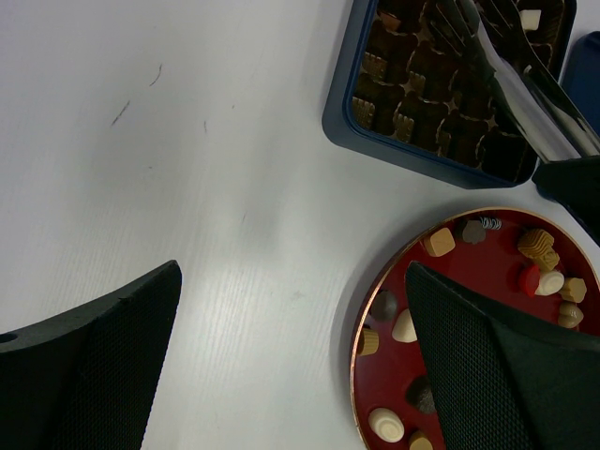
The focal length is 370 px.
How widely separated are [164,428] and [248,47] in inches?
13.09

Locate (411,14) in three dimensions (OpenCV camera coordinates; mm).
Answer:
(94, -182, 313)

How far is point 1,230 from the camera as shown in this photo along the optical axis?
27.2 centimetres

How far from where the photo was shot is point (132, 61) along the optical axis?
0.288 meters

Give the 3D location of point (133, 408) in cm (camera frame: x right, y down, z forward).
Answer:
(-4.9, 5.3, 10.6)

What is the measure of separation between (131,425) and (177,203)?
21.9 centimetres

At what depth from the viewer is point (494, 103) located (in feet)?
1.069

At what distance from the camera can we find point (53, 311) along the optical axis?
11.20 inches

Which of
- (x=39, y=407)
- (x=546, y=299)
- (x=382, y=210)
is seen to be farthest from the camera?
(x=546, y=299)

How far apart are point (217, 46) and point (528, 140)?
0.249 meters

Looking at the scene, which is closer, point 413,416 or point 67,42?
point 67,42

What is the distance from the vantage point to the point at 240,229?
0.317 metres

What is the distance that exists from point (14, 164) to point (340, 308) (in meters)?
0.290

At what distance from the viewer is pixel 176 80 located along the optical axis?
0.974ft

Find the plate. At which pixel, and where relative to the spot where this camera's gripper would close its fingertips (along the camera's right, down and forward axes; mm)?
(487, 266), offset (197, 23, 230)

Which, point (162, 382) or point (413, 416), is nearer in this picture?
point (162, 382)

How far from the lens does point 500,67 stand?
0.248 metres

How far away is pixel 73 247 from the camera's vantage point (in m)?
0.285
